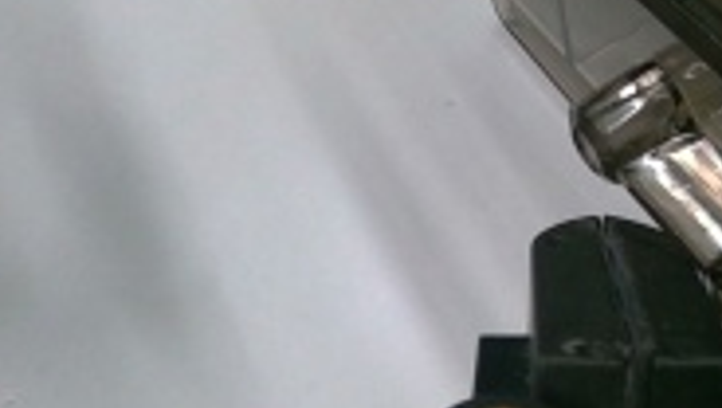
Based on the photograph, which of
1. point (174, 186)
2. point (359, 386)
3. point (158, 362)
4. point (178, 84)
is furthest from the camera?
point (178, 84)

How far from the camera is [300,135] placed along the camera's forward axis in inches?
9.05

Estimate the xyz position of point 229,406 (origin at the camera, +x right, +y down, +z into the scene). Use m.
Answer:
(-0.028, 0.045, 0.194)

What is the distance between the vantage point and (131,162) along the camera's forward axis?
0.244 meters

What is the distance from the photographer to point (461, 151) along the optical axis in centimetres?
21.0

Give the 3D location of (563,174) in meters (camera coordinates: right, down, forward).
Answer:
(0.048, -0.007, 0.196)

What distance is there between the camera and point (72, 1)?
291 millimetres

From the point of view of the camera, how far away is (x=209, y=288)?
0.213 m

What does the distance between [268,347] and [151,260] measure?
0.044m

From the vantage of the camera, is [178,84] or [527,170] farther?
[178,84]

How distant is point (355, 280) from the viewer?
0.657ft

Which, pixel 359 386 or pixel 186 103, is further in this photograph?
pixel 186 103

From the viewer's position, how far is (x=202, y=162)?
236 mm

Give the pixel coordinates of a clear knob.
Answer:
[712, 213]

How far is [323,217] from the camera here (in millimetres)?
213

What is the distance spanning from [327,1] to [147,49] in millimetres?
56

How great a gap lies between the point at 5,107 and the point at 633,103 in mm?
226
